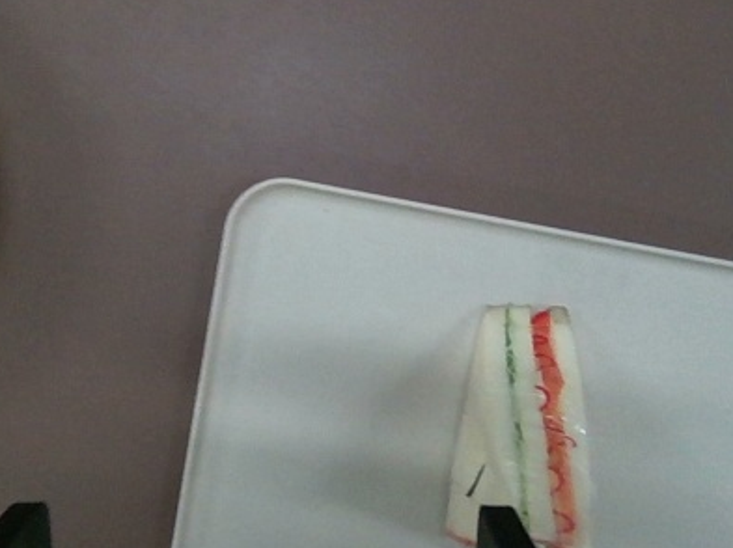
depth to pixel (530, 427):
401 mm
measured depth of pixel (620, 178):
418 mm
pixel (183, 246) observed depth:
416 mm
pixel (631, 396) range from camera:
429 mm
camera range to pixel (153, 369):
423 mm
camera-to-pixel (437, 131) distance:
413 mm
